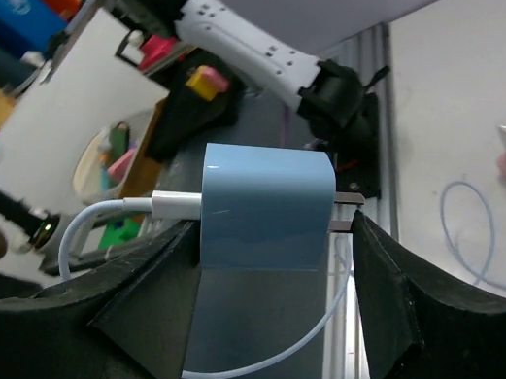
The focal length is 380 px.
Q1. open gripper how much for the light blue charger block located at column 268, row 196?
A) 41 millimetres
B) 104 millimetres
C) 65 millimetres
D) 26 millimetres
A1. A

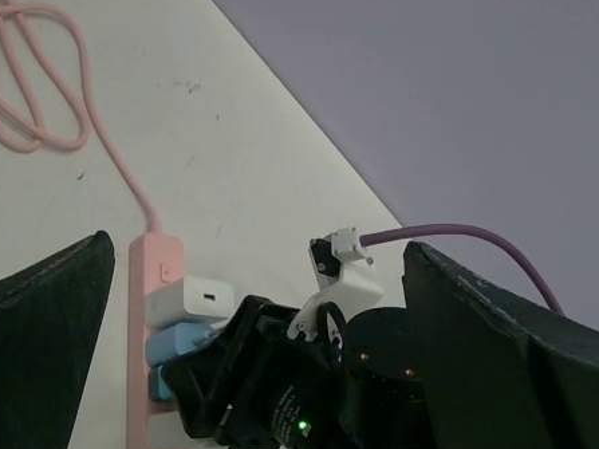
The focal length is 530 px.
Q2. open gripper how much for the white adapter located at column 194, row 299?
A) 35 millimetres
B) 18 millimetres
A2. A

